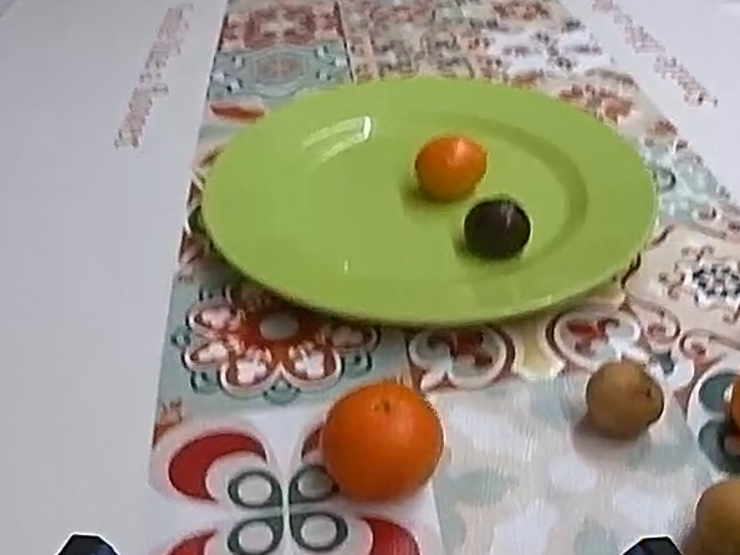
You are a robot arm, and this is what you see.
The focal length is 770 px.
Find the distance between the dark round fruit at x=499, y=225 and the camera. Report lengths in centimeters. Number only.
32.7

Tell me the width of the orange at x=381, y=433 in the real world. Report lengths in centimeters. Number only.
3.9

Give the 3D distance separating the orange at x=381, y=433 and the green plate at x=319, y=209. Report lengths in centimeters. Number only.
16.7

